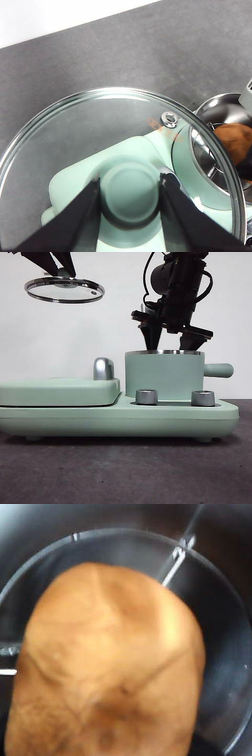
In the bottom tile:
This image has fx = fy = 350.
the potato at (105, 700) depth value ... 3.4 in
